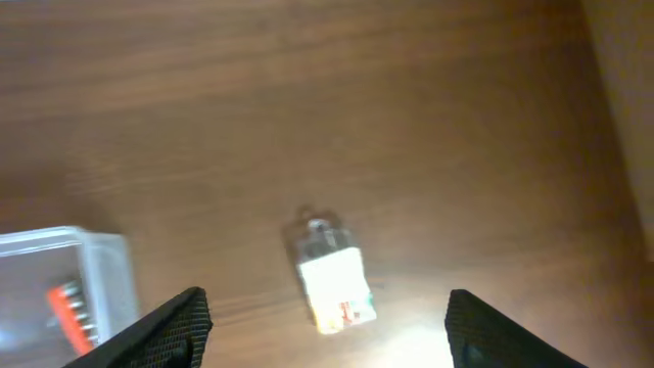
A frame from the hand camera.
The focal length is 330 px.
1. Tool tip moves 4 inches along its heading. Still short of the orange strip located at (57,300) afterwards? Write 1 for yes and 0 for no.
1
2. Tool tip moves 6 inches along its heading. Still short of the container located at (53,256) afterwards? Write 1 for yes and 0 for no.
1
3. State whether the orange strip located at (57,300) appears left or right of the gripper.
left
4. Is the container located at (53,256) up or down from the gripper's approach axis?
down
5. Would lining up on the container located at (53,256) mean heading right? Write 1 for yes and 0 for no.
0
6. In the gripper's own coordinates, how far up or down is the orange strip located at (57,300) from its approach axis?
down: 7.6 inches
